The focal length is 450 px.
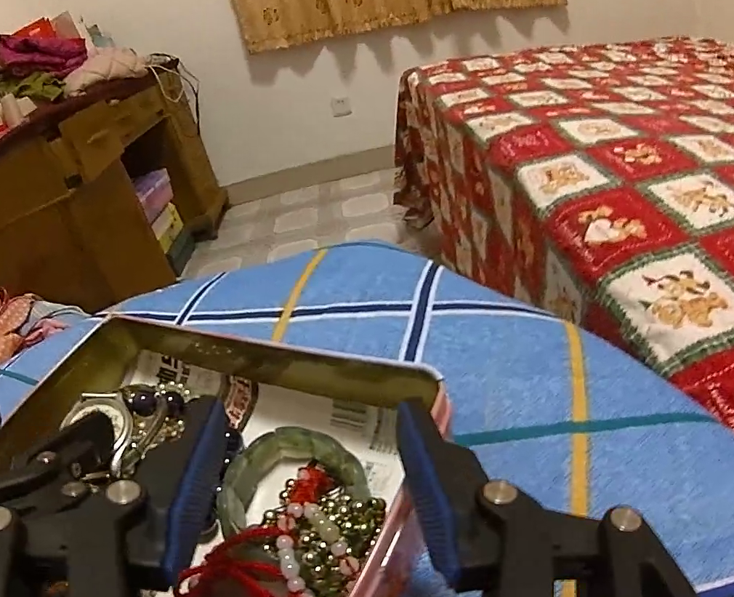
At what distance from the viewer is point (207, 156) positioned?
6.580ft

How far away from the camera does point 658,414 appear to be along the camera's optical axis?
0.150 metres

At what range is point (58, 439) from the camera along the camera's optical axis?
0.116m

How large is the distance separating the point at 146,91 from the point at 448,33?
52.65 inches

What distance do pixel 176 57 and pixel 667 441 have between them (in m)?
2.125

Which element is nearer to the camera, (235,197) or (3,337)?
(3,337)

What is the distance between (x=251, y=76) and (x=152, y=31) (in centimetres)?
52.5

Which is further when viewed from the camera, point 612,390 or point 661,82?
point 661,82

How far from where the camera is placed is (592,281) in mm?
285

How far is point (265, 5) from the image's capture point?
5.156ft

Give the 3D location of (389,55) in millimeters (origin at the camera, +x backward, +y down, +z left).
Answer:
(-1819, -1099, -131)

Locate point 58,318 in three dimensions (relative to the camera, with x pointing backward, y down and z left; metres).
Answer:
(-0.955, 0.054, 0.793)

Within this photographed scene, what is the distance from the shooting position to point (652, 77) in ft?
2.176

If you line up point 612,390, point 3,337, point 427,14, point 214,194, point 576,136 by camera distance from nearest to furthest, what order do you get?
point 612,390 → point 576,136 → point 3,337 → point 427,14 → point 214,194

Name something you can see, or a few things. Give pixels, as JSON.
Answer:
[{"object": "bangle", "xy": [261, 453]}, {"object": "red cord bracelet", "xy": [232, 584]}]

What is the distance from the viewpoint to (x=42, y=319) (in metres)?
0.942

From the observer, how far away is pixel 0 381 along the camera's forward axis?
0.851 ft

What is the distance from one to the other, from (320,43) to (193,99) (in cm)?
64.3
